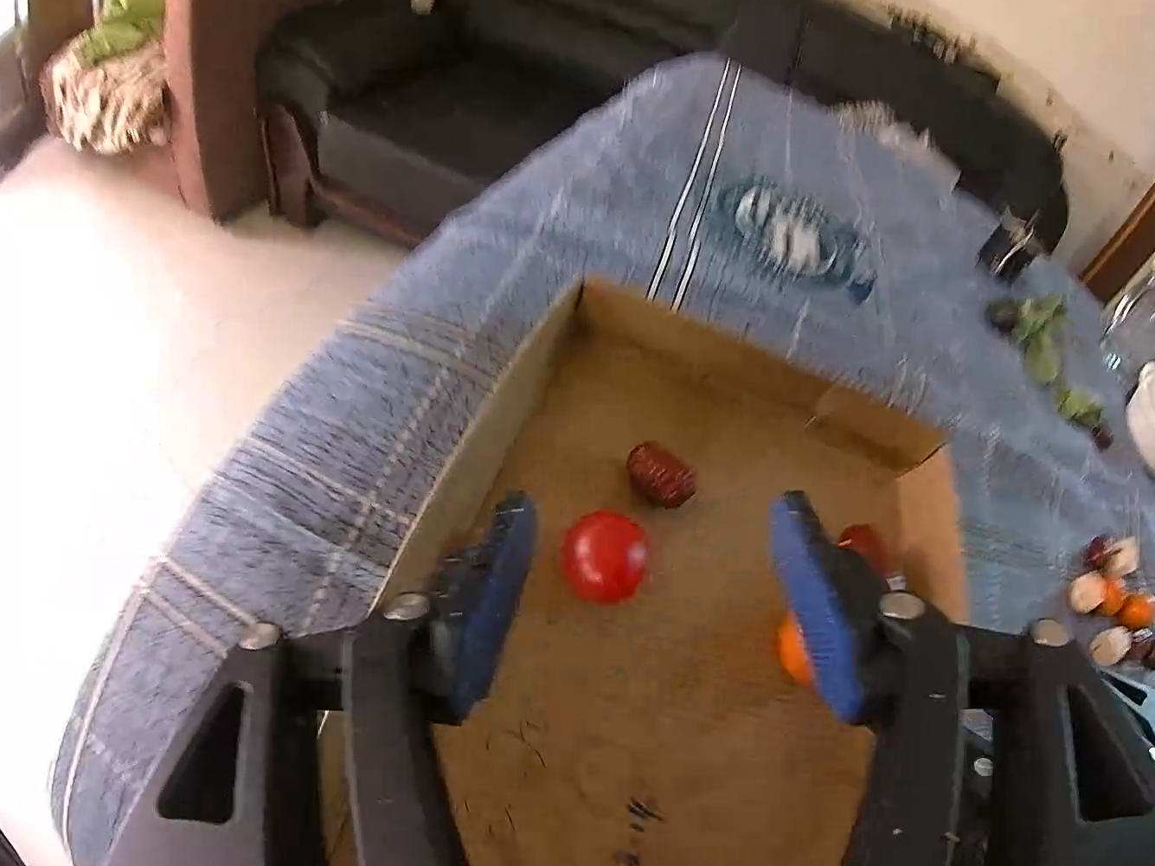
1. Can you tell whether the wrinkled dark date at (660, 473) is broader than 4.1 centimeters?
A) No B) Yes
A) No
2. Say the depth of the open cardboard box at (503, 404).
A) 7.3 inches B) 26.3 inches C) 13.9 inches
A) 7.3 inches
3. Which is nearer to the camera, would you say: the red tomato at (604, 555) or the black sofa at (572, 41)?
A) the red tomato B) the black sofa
A) the red tomato
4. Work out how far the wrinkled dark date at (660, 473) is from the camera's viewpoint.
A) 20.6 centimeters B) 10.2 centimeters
A) 20.6 centimeters
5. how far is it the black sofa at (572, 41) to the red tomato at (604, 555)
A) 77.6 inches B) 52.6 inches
B) 52.6 inches
